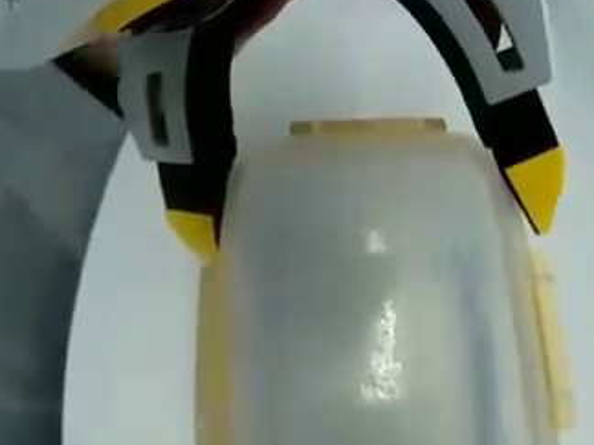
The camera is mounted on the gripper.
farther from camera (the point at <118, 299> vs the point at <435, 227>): The point at <118, 299>.
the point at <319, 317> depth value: 143 millimeters.
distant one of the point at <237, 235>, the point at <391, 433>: The point at <237, 235>.
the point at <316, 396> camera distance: 129 millimeters.
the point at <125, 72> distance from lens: 111 millimeters.
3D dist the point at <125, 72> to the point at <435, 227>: 130 millimeters.
